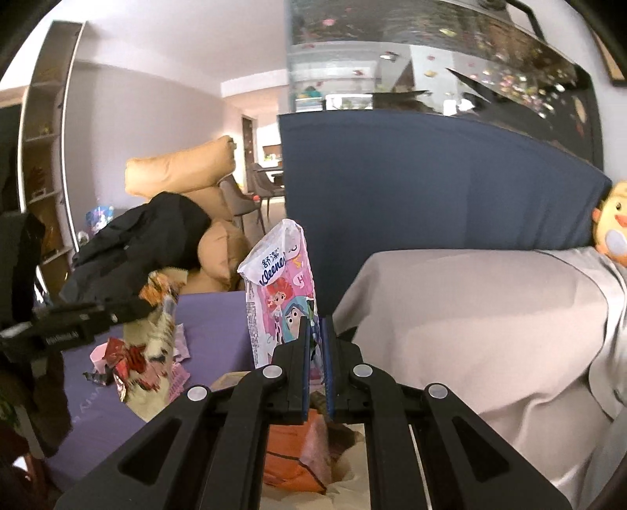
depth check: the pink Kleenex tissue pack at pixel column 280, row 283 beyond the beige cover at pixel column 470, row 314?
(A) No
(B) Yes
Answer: A
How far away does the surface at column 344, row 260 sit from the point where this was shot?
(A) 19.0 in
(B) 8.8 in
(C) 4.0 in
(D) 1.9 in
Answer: A
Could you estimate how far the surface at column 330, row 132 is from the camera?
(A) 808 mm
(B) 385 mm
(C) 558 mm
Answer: B
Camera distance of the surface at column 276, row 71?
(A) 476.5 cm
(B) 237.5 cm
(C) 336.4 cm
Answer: C
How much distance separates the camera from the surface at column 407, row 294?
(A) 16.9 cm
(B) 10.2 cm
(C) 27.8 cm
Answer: C
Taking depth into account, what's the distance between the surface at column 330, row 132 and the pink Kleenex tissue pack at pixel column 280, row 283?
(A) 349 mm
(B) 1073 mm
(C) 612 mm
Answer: A
